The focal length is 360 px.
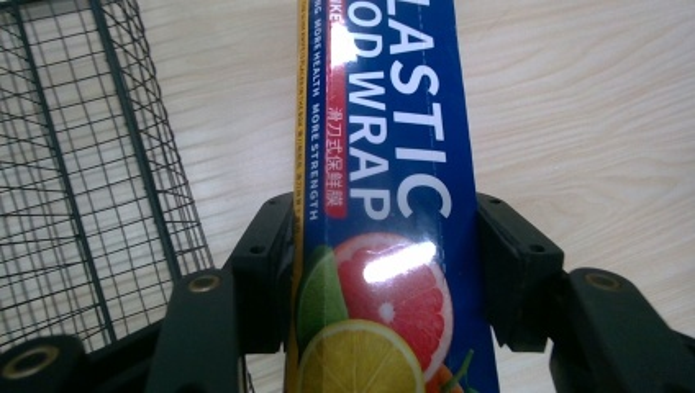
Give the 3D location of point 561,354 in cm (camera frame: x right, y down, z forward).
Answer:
(4.2, 3.1, 6.9)

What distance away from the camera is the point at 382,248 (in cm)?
7.9

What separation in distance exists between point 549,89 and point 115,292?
36.0 cm

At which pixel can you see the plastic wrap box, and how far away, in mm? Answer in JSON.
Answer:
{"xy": [386, 164], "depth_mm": 86}

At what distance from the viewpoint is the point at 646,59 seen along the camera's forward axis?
0.304 metres

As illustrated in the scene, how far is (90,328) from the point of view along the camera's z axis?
0.234 m

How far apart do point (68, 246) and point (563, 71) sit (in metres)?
0.393

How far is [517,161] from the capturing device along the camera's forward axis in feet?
0.923

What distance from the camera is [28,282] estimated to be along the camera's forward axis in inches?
9.08

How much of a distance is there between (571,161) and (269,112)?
24.2 cm

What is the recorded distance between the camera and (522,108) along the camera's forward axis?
0.934 ft

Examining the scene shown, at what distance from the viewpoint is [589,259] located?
285 mm

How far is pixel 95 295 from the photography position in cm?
23.6

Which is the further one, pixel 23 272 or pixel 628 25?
pixel 628 25

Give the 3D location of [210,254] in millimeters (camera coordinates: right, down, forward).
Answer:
(-95, 40, 246)

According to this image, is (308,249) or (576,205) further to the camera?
(576,205)

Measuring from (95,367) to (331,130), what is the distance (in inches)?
2.59

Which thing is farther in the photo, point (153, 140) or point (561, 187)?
point (561, 187)
